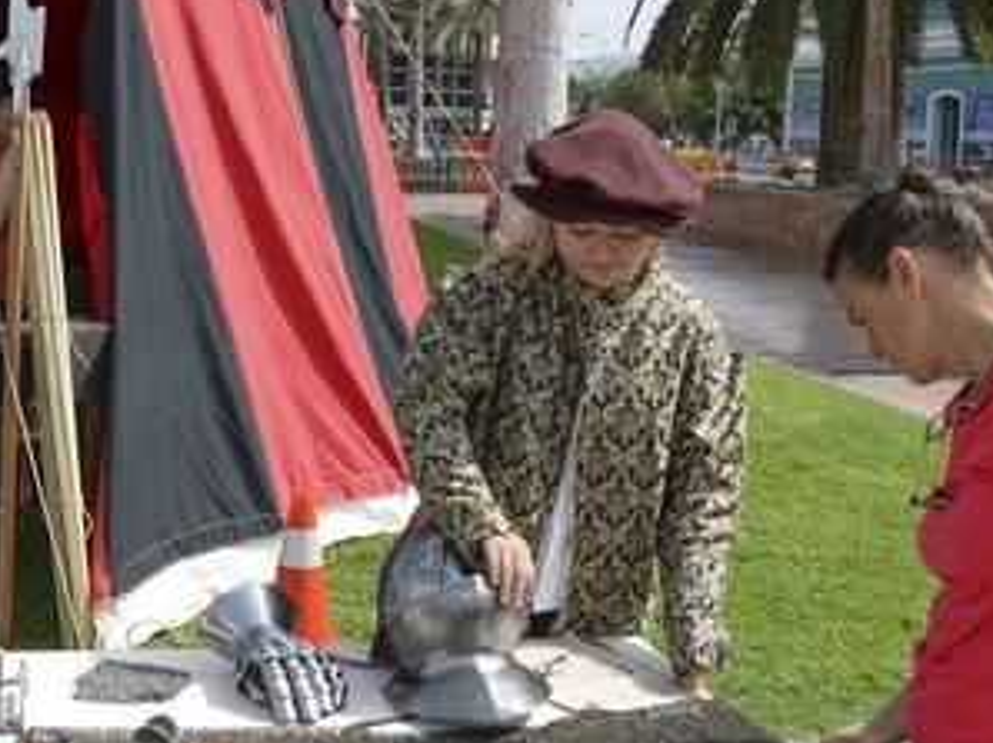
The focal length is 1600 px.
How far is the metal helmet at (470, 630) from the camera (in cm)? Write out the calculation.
Endpoints: (430, 526), (430, 726)
True size ≈ 28.8 cm
Apparent size = 726 - 526 = 200 px
Distance from the camera = focal length × true size / apparent size = 1600 × 28.8 / 200 = 230.4 cm
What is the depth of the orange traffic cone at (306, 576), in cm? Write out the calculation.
Endpoints: (297, 485), (320, 648)
True size ≈ 38.8 cm
Apparent size = √((320 - 297)² + (648 - 485)²) = 165 px
Distance from the camera = focal length × true size / apparent size = 1600 × 38.8 / 165 = 376.2 cm
